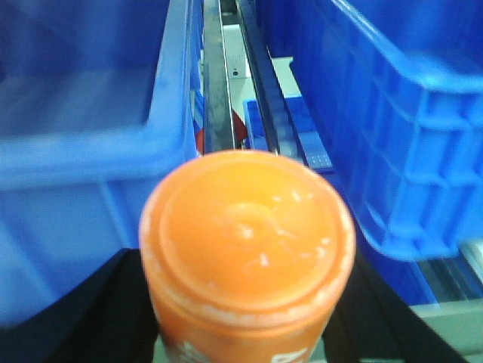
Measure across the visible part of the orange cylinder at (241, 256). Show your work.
True span ≈ 4.4 cm
Edge pixels: (141, 256), (355, 256)
Span in the image = 355 - 141 = 214 px
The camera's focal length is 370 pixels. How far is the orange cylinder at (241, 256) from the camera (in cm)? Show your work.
Depth = focal length · true span / span in the image = 370 · 4.4 / 214 = 7.6 cm
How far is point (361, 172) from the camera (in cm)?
33.3
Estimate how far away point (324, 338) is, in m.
0.096
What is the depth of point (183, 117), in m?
0.192
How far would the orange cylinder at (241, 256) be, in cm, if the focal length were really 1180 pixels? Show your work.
Depth = focal length · true span / span in the image = 1180 · 4.4 / 214 = 24.3 cm
